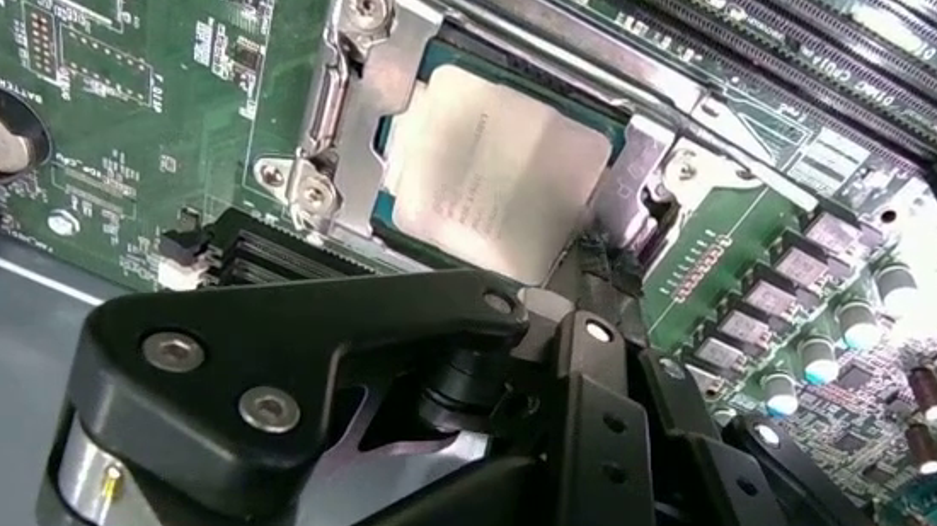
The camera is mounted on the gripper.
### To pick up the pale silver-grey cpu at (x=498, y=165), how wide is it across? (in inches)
1.7

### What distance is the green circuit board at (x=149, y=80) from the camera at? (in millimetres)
150

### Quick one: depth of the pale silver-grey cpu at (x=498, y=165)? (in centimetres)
14.1

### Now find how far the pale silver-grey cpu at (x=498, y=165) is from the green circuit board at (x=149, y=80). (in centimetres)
8.2

